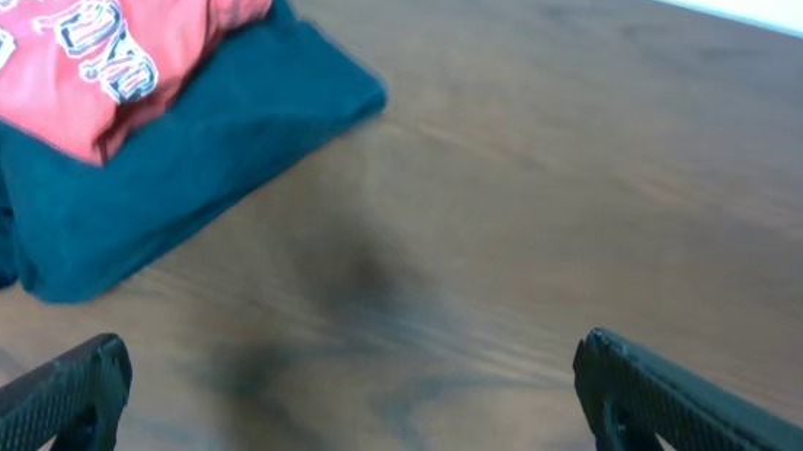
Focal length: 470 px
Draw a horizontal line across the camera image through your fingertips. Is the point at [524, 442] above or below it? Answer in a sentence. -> In the camera image, the point at [524, 442] is below the fingertips.
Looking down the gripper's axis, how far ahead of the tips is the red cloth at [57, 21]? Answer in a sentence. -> The approach-axis offset between the TCP and the red cloth is 0.208 m.
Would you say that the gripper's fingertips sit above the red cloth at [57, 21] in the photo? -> No.
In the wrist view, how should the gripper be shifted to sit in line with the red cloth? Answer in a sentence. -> For the TCP to aim directly at the red cloth, the required in-plane correction is 0.168 m left and 0.042 m up.
